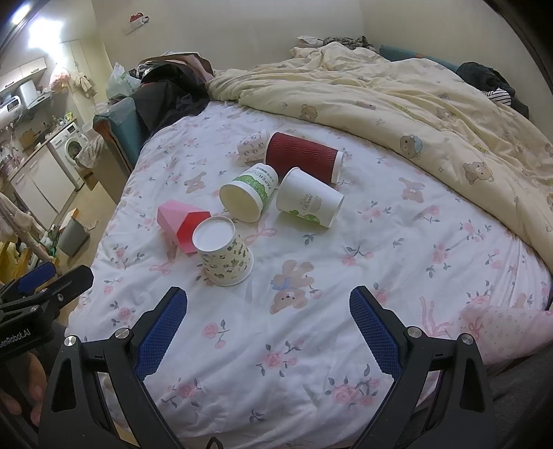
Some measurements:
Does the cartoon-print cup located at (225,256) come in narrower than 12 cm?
yes
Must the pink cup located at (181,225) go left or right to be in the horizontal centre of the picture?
right
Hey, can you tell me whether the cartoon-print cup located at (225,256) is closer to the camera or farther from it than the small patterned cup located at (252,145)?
closer
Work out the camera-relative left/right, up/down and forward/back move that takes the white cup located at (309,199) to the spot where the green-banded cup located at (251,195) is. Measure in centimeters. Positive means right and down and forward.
[-8, -1, +1]
